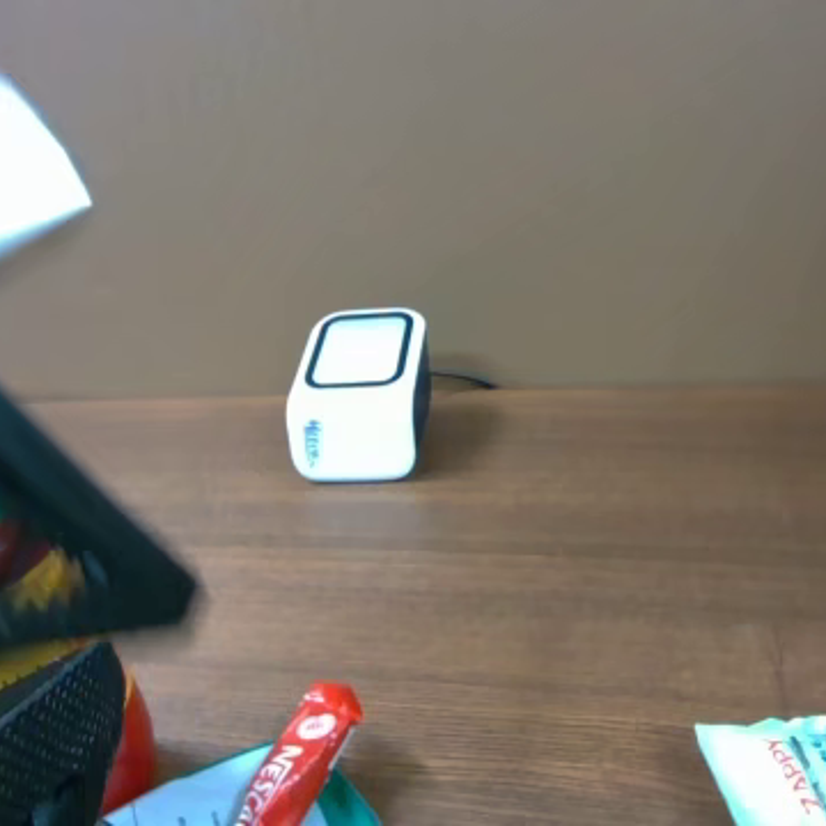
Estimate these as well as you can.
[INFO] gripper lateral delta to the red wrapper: Left by 71 millimetres.
